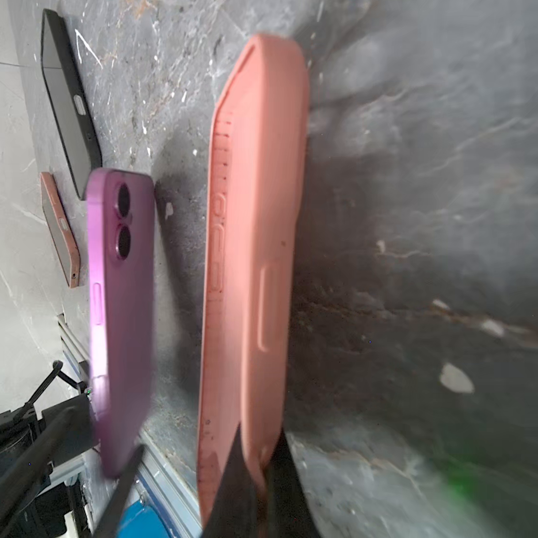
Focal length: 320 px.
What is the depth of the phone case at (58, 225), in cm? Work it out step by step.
Actual size ≈ 15.4 cm
Edge pixels: (40, 172), (78, 283)
Apparent size = √((78 - 40)² + (283 - 172)²) = 117 px
Distance = focal length × actual size / apparent size = 320 × 15.4 / 117 = 42.1 cm
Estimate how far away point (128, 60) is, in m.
0.200
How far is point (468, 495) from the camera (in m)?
0.085
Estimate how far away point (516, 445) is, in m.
0.075
